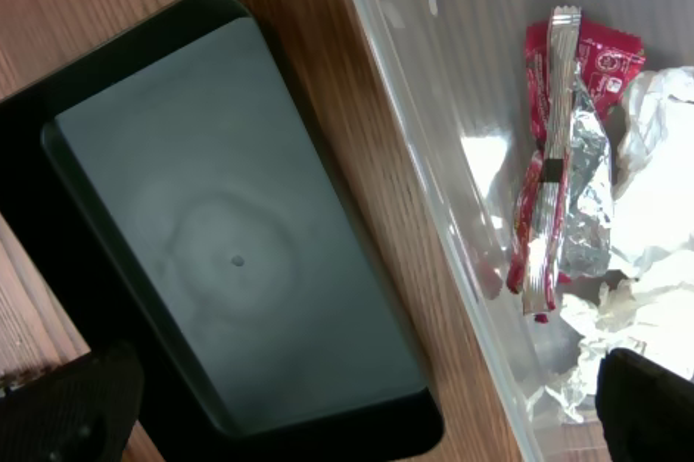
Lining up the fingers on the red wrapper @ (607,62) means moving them 3.8 in right and 1.4 in up.
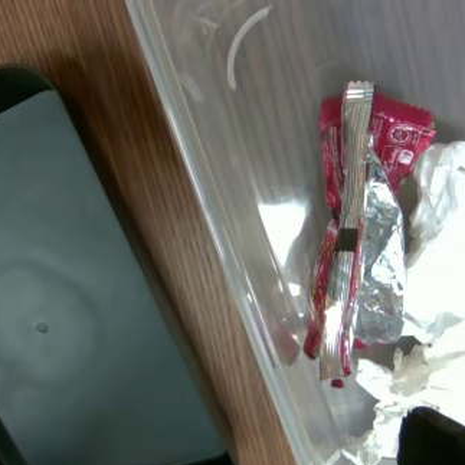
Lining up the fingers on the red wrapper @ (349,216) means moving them 2.8 in right and 0.1 in up.
